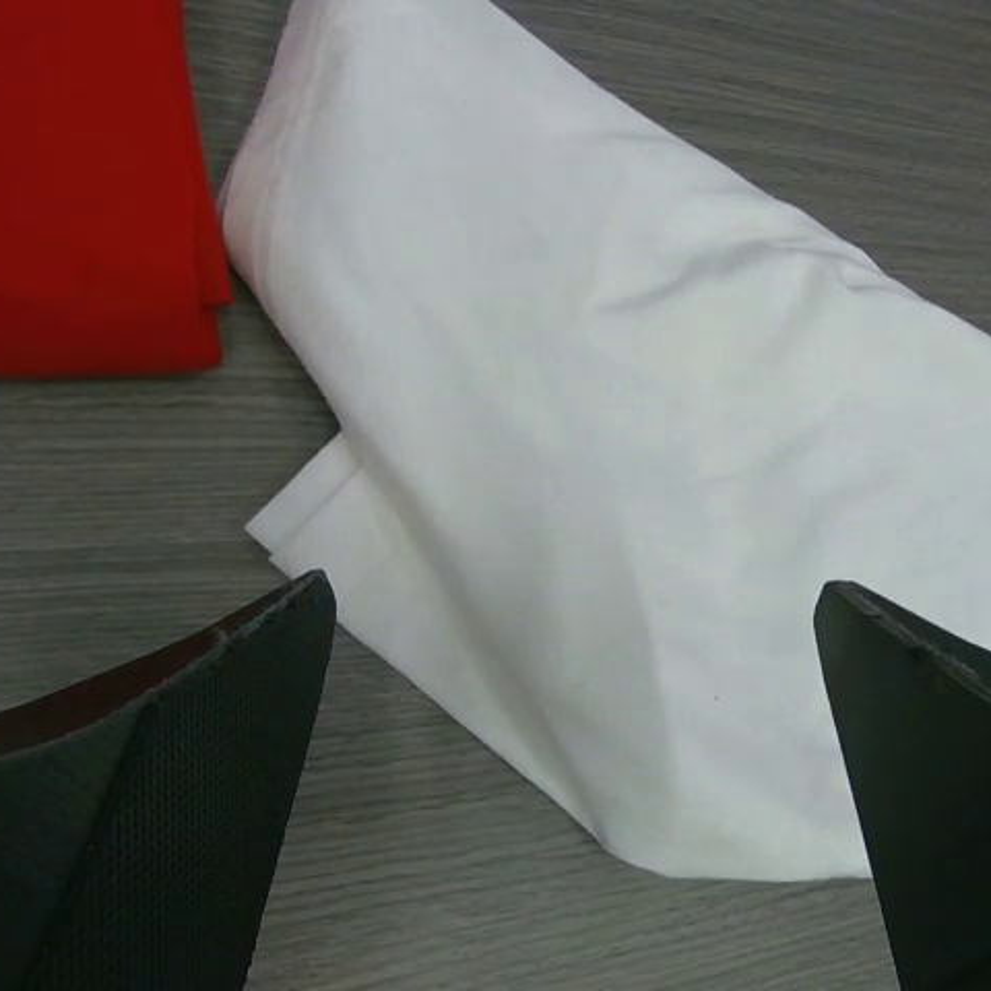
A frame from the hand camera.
Q1. How far away is the white cloth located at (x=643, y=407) from the hand's fingertips? [inches]
A1. 4.3 inches

